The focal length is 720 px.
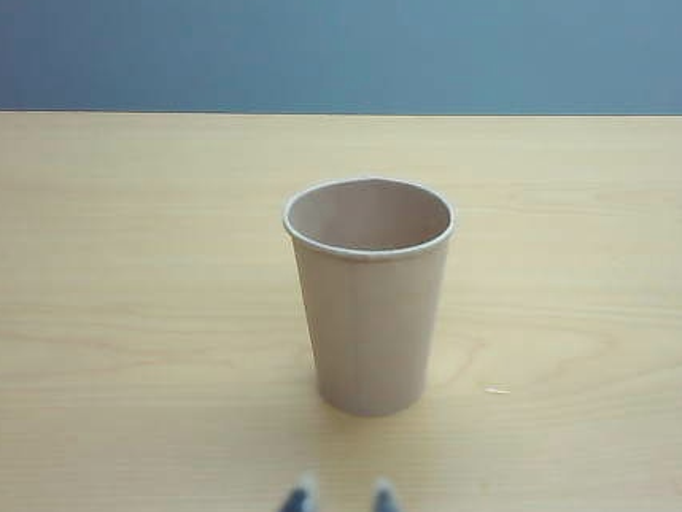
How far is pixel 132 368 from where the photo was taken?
0.38 meters

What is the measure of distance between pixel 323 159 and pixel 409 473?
0.36 m

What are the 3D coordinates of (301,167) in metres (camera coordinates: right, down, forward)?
(-0.033, -0.074, 0.604)

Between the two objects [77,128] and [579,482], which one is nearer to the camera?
[579,482]

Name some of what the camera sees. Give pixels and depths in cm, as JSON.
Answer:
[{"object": "paper cup", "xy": [371, 293], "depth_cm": 29.5}]

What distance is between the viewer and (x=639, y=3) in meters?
0.65

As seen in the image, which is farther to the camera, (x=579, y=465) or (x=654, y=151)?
(x=654, y=151)

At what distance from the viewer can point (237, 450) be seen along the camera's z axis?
0.33 meters

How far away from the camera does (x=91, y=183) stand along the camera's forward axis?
586 mm

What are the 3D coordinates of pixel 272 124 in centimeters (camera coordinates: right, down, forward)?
(-6.5, -12.6, 69.9)

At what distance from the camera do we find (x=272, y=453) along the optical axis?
12.66 inches

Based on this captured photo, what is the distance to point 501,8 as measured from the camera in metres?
0.66

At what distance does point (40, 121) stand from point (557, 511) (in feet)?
2.02

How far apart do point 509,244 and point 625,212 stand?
0.10 metres

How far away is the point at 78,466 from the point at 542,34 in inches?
21.61

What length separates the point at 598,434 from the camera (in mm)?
321

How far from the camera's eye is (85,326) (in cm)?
41.3
